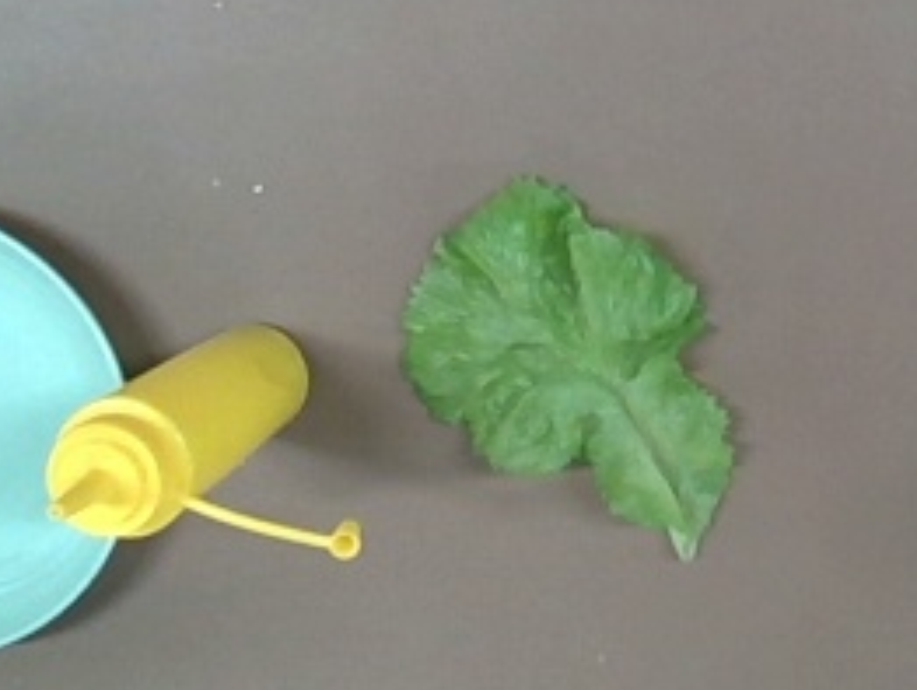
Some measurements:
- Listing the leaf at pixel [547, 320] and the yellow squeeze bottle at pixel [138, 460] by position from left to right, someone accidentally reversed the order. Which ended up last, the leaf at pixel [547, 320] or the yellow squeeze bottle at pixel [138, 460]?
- The yellow squeeze bottle.
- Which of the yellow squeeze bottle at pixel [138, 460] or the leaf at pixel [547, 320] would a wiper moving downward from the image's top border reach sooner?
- The leaf.
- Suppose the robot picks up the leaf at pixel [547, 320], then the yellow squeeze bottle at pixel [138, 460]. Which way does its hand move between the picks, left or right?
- Left.
